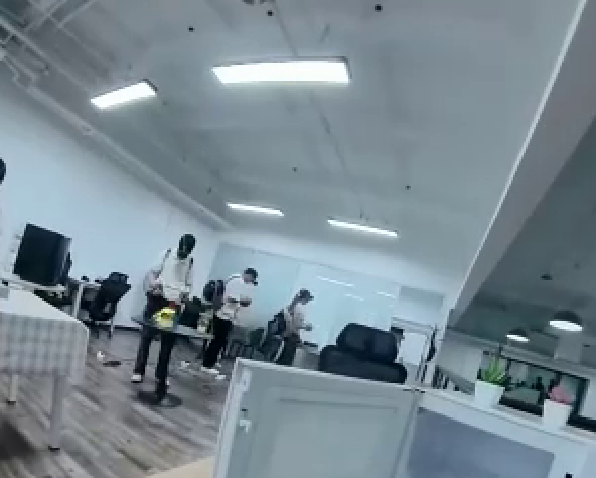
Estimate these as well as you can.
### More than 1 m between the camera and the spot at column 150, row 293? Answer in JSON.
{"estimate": true}

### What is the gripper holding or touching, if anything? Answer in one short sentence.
No gripper can be seen in the photo, and nothing appears to be held.

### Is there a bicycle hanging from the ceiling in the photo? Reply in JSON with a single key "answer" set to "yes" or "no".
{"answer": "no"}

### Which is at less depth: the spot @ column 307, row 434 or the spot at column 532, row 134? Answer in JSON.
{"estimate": "spot @ column 307, row 434"}

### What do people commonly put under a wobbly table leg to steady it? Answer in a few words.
A folded piece of paper or card

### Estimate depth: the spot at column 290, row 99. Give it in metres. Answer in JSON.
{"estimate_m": 3.65}

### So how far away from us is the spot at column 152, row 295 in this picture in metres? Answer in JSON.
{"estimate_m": 3.21}

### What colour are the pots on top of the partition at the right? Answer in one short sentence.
The pots are white.

